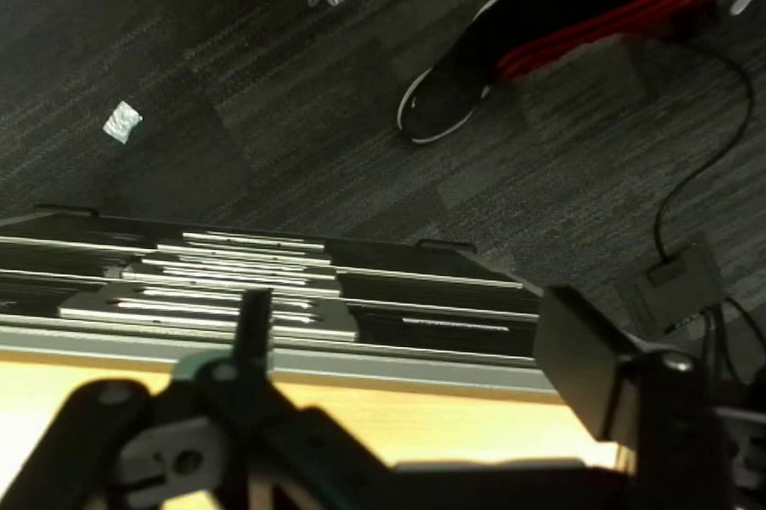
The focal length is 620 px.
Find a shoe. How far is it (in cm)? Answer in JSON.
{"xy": [447, 91], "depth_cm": 112.5}
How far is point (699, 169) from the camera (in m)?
1.227
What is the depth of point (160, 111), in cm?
116.3
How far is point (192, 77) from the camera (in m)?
1.150
